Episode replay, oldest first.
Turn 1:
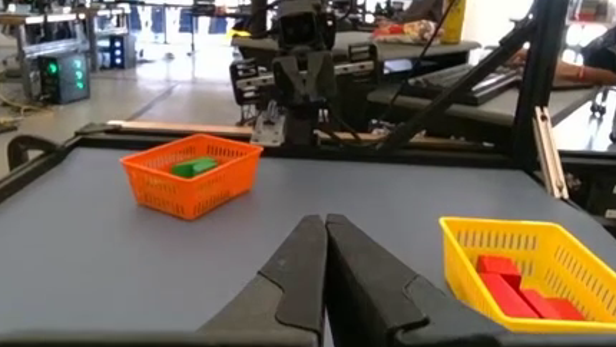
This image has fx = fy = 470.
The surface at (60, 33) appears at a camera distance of 436 cm.
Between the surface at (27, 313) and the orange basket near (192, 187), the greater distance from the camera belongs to the orange basket near (192, 187).
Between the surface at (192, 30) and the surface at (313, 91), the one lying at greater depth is the surface at (192, 30).
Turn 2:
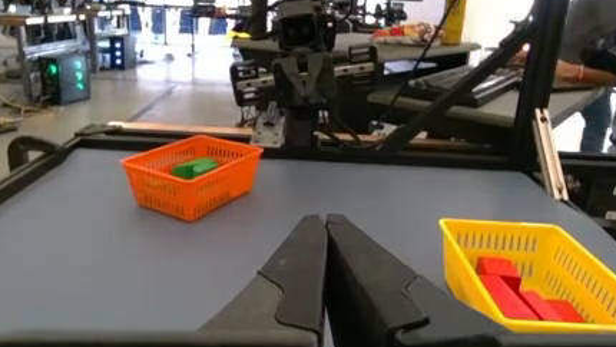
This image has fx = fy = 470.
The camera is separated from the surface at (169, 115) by 364 cm.
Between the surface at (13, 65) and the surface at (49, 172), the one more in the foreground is the surface at (49, 172).
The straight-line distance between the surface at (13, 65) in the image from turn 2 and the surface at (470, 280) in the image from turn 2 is 506 cm.
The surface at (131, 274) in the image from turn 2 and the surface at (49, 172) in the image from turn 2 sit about 31 cm from each other.
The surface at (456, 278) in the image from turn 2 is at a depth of 41 cm.
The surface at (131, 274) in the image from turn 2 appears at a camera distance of 42 cm.
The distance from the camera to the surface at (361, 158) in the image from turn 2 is 76 cm.
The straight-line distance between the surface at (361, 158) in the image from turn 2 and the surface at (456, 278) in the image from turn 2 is 37 cm.
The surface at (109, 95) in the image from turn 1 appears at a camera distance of 419 cm.
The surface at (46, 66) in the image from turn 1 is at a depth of 409 cm.
